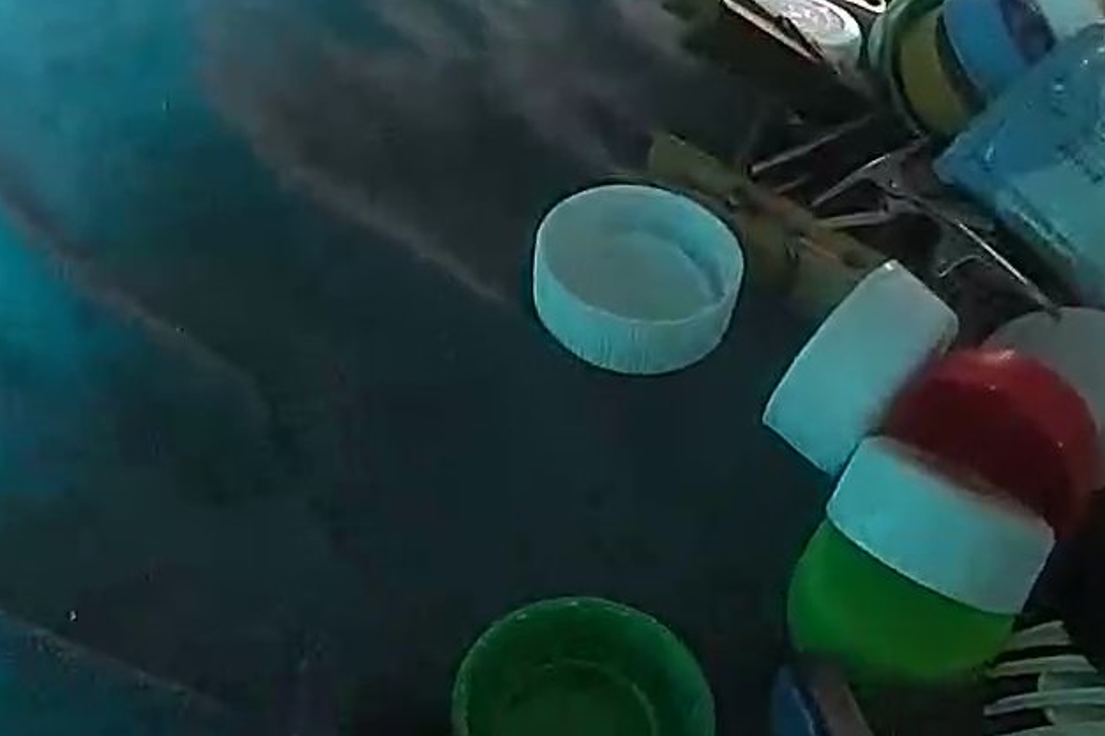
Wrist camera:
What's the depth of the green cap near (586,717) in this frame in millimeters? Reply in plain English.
About 122 millimeters.

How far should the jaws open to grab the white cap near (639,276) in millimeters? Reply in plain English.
Roughly 32 millimeters.

